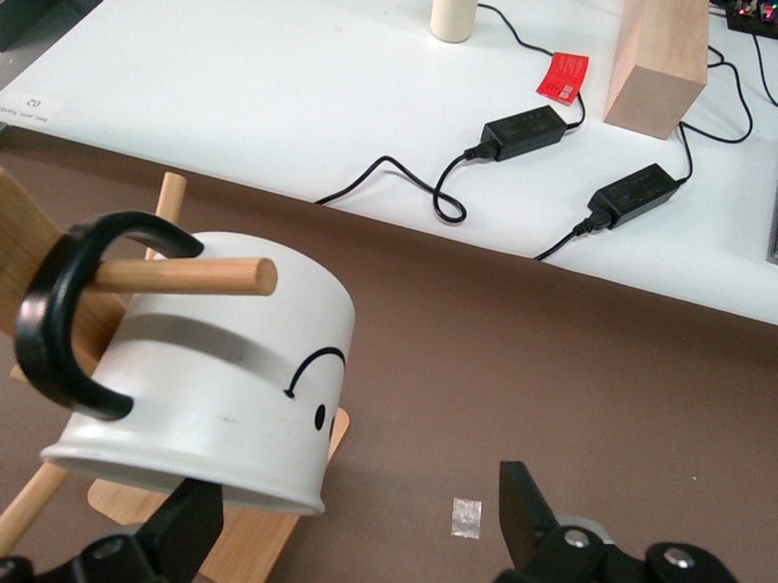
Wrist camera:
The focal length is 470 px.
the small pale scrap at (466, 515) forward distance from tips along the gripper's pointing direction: 22.3 centimetres
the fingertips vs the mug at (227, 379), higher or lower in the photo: Lower
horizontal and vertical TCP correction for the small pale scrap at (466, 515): Right by 7.2 centimetres and down by 14.4 centimetres
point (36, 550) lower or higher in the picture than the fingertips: Lower
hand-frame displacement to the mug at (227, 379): Left by 3.9 centimetres, up by 3.9 centimetres and back by 1.9 centimetres
